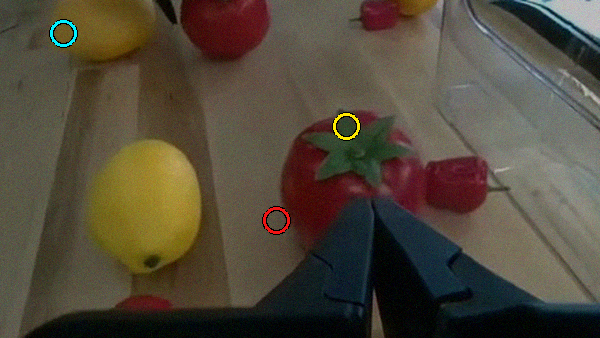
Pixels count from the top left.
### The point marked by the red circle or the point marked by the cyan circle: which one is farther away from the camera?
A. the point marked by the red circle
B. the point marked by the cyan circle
B.

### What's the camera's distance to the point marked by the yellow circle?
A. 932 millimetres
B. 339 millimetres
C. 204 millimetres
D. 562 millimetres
C.

